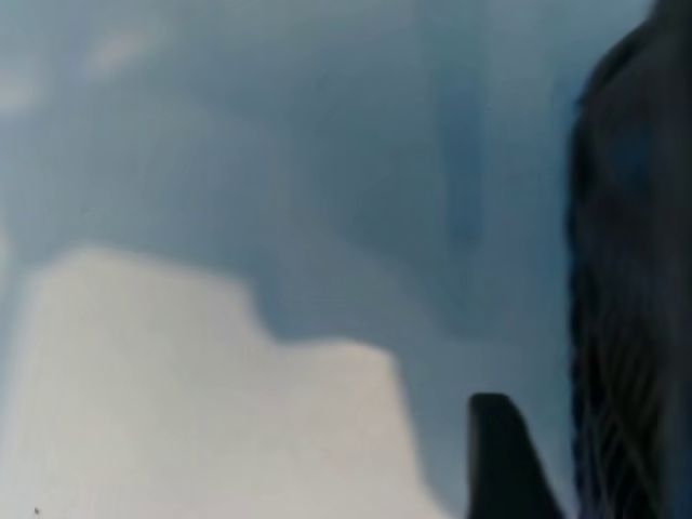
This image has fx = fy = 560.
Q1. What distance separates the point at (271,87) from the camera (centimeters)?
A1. 10.1 cm

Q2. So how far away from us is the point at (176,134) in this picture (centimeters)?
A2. 10.3 cm

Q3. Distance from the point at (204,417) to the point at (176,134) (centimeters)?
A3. 6.0 cm

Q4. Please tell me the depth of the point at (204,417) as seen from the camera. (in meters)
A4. 0.121 m

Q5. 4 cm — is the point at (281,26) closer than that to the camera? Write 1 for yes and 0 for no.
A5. 0

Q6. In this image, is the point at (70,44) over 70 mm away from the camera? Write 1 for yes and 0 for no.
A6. 1

